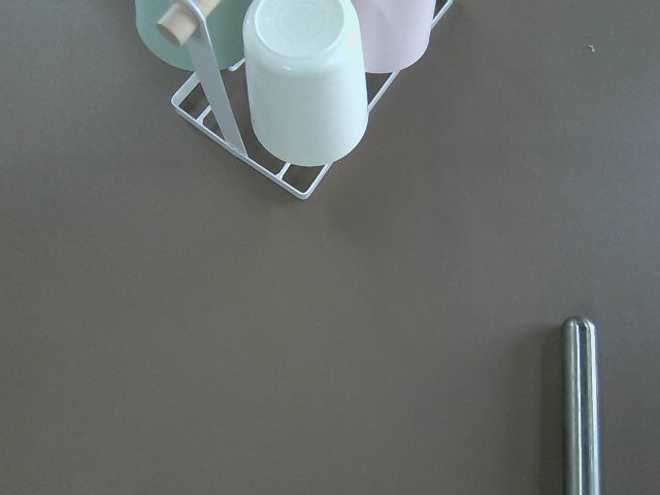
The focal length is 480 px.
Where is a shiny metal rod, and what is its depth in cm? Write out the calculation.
Pixel: (581, 454)
Endpoints: (565, 406), (598, 406)
Size in pixels = 598 - 565 = 33 px
Physical size: about 2.3 cm
Distance from the camera = focal length * physical size / size in pixels = 480 * 2.3 / 33 = 33.5 cm
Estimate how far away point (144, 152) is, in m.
0.39
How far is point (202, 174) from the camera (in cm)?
38.4
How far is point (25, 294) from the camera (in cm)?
36.2
